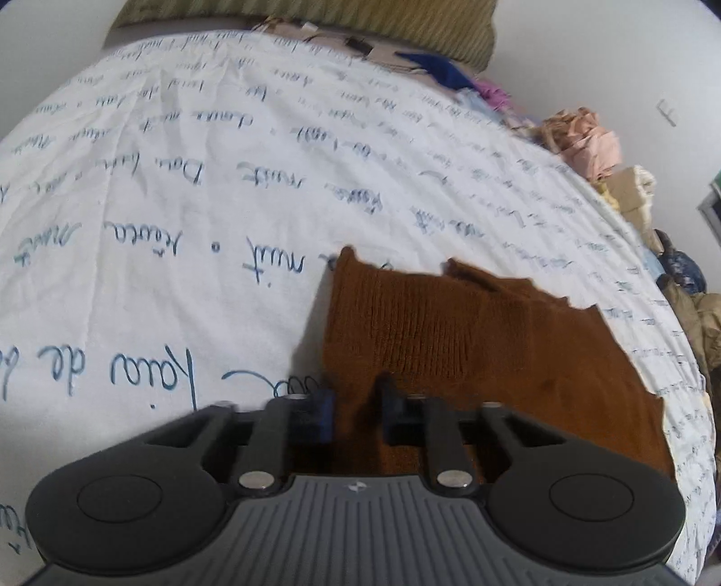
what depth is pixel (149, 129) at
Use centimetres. Roughly 18.7 centimetres.
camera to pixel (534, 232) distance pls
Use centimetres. Roughly 36.7 centimetres.
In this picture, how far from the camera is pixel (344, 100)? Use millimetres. Roughly 326 millimetres.
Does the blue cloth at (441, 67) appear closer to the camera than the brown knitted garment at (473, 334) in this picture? No.
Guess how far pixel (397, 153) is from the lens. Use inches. Roughly 11.9 inches.
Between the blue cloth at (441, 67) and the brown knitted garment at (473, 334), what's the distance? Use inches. Roughly 40.2 inches.
